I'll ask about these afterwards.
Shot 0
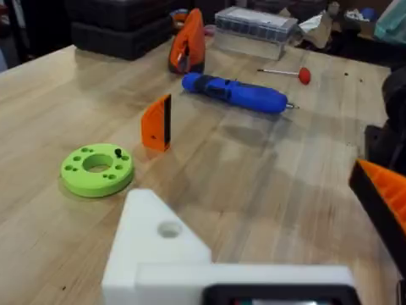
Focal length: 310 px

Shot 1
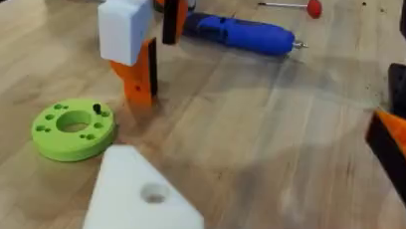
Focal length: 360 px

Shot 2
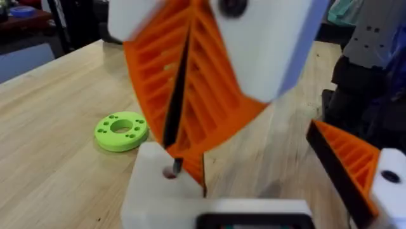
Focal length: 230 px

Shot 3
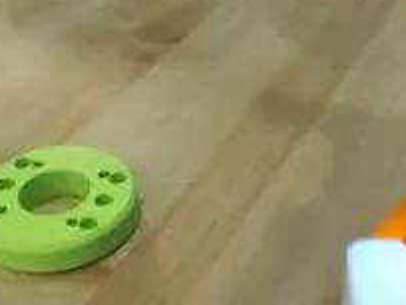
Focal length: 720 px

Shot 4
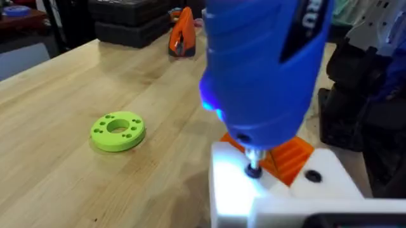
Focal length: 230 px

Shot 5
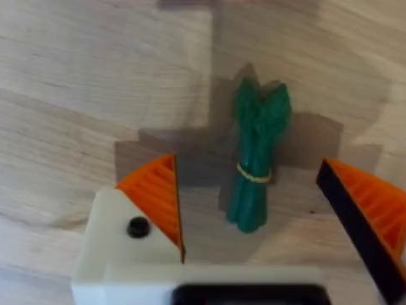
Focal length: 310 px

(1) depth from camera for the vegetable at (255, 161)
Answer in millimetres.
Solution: About 187 mm.
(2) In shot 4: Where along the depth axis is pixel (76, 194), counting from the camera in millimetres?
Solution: Pixel (76, 194) sits about 315 mm away.
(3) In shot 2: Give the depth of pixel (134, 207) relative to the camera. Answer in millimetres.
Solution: Roughly 109 mm from the viewpoint.
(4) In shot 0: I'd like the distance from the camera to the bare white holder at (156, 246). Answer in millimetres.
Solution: Around 126 mm.
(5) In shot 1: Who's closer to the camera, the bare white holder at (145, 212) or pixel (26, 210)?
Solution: Looks like the bare white holder at (145, 212).
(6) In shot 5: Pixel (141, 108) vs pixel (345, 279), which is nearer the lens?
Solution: Pixel (141, 108), it seems.
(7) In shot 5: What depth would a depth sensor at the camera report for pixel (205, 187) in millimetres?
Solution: 216 mm from the camera.
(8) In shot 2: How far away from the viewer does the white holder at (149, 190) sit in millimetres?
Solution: Maybe 100 mm.
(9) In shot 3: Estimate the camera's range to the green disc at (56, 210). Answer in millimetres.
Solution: Close to 432 mm.
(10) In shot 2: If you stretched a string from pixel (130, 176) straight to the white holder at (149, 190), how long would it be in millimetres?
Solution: I'd say 265 mm.
